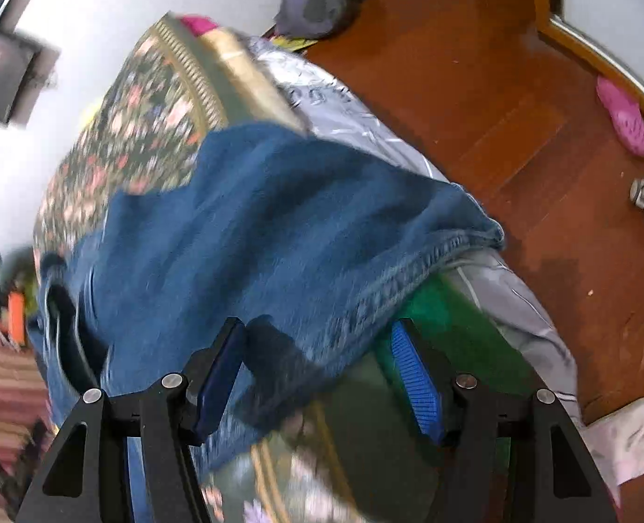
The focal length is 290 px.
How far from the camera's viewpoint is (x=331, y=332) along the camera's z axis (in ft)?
0.343

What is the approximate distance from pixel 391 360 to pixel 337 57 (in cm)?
108.6

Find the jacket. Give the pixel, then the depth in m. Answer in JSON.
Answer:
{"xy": [269, 233], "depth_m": 0.128}

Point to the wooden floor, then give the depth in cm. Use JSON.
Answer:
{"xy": [512, 131], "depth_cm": 54.5}

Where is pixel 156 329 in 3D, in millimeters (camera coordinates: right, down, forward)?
(-84, 35, 126)

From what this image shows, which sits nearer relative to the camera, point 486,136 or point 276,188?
point 276,188

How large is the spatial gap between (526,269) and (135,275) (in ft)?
2.144

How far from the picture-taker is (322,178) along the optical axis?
5.27 inches

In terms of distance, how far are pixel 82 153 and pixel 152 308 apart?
1.964 feet

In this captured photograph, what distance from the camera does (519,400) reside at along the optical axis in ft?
0.202

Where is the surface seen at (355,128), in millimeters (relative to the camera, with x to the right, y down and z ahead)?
(45, -176, 352)

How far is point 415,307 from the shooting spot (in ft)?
0.355

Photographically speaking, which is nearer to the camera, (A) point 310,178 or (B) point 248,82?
(A) point 310,178

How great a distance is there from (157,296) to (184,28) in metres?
0.543

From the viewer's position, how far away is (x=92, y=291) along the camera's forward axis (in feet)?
0.493

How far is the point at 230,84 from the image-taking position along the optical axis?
1.018 feet

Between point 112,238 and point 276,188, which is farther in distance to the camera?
point 112,238

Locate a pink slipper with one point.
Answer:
(623,117)

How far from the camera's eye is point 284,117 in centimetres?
31.2

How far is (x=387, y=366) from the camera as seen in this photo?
0.341 feet
